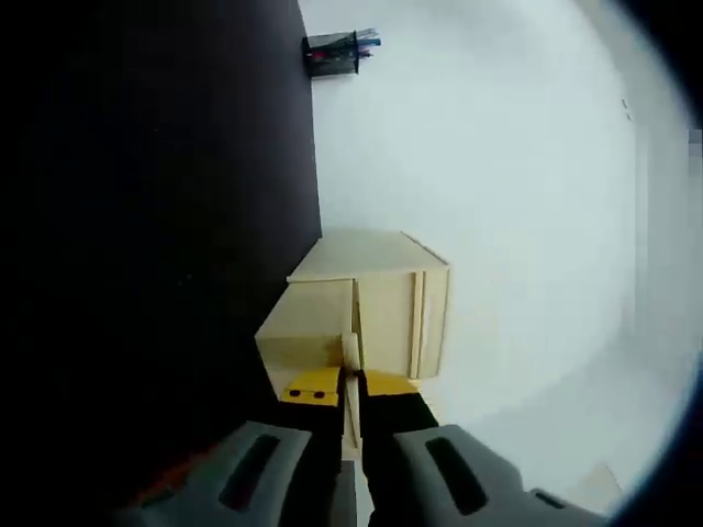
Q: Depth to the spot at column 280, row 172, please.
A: 18.0 cm
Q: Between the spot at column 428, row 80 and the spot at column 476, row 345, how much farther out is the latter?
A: 15.8 cm
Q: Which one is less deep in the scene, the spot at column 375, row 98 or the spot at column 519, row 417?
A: the spot at column 375, row 98
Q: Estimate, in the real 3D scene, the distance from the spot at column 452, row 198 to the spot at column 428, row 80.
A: 25.3 cm
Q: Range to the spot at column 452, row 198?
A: 40.6 cm
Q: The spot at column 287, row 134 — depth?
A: 19.7 cm
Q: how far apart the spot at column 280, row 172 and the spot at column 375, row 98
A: 30.8 cm
